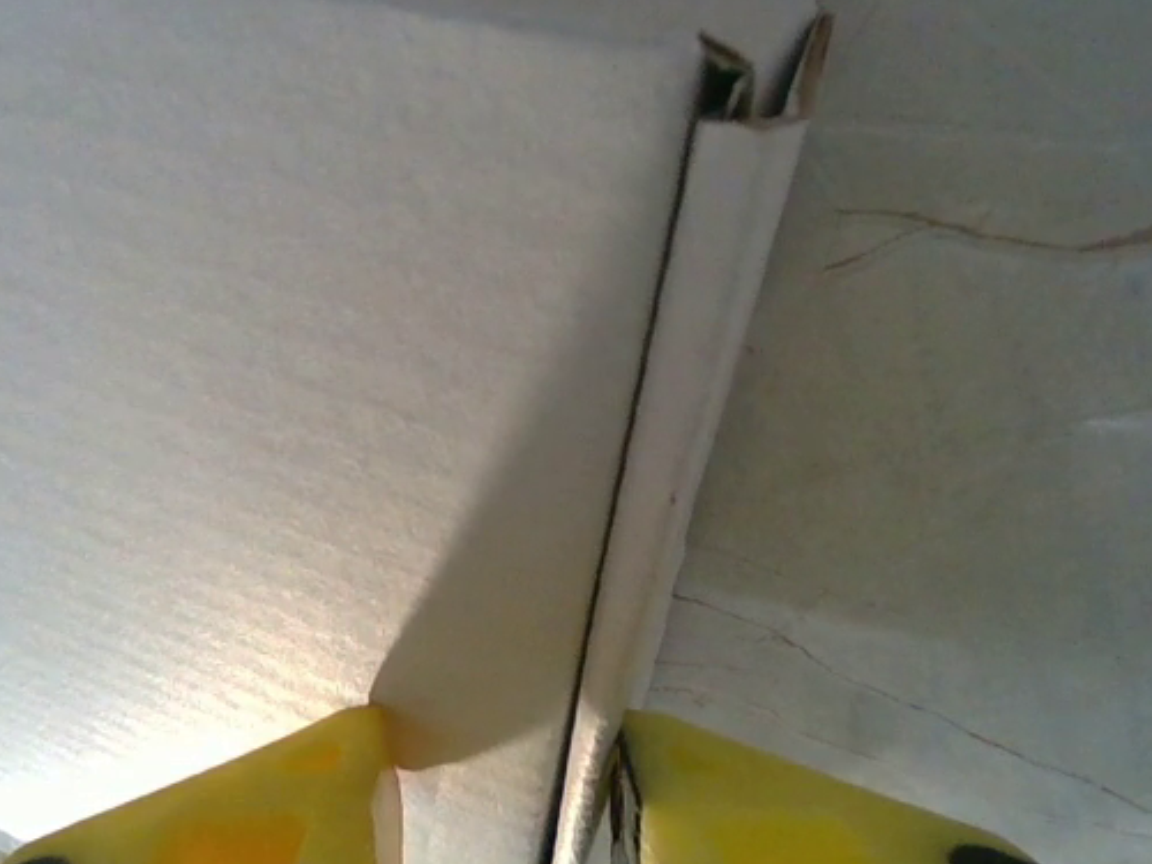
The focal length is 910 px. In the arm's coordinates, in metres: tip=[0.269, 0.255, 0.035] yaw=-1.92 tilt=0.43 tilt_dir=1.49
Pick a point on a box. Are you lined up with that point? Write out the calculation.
Box: at (226, 277)
Going straight down, the gripper lands at: (529, 713)
Offset right in the picture ≈ -0.034 m
Offset up in the picture ≈ 0.044 m
Picture right, in the arm's axes = (cos(yaw), sin(yaw)) = (cos(-1.92), sin(-1.92)) = (-0.342, -0.940)
Picture up, in the arm's axes = (-sin(yaw), cos(yaw)) = (0.940, -0.342)
Move = offset right × picture right + offset up × picture up = -0.034 × (-0.342, -0.940) + 0.044 × (0.940, -0.342) = (0.053, 0.017) m
New position = tip + move = (0.269, 0.255) + (0.053, 0.017) = (0.322, 0.272) m
Length of the move = √(0.053² + 0.017²) = 0.056 m
Lined up (within 0.02 m)? 0.056 ≥ 0.02, so no
